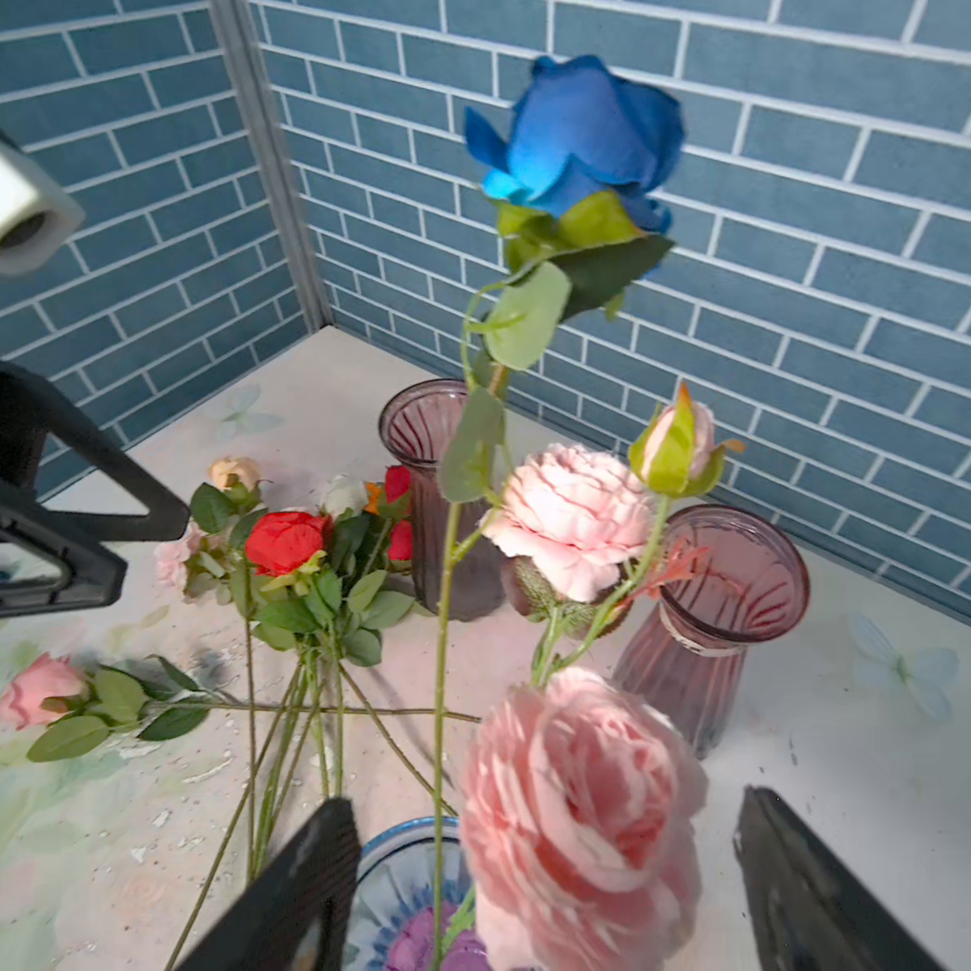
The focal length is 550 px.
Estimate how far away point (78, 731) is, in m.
0.459
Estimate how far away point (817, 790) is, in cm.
47.3
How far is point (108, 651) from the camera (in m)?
0.529
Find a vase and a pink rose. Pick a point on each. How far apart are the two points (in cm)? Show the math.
Vase: at (421, 416), depth ~ 46.5 cm
Pink rose: at (583, 780), depth ~ 14.3 cm
Offset across the image ~ 17.8 cm
Depth offset = 46.5 - 14.3 = 32.2 cm
Straight-line distance = sqrt(offset across the image**2 + depth offset**2) = sqrt(17.8**2 + 32.2**2) = 36.8 cm
